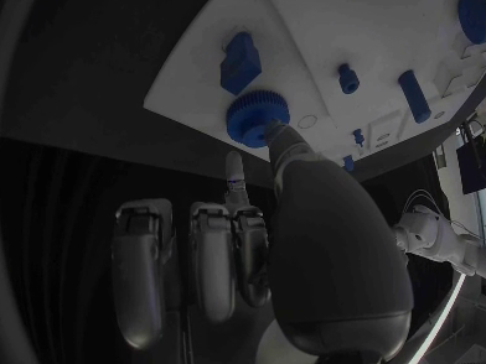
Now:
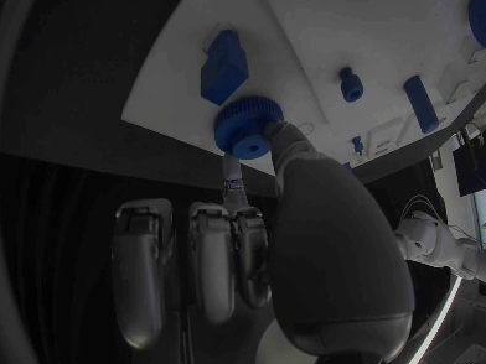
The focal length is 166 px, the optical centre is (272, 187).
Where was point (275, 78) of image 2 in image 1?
[283, 73]
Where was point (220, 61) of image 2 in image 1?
[238, 58]
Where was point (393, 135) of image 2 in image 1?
[393, 128]
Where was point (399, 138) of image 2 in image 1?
[399, 131]
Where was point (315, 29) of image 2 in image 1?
[317, 32]
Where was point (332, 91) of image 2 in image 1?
[332, 84]
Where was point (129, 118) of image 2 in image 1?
[150, 106]
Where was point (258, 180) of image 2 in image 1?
[264, 170]
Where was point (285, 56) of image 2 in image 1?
[291, 54]
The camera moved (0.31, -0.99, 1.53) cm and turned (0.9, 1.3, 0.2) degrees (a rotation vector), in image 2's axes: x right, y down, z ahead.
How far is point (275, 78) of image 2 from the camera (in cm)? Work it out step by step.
Match in image 1: (283, 73)
Lens distortion: too large to triangulate
Depth: about 10.6 cm
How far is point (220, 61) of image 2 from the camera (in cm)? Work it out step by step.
Match in image 1: (238, 58)
Lens distortion: too large to triangulate
Depth: about 6.4 cm
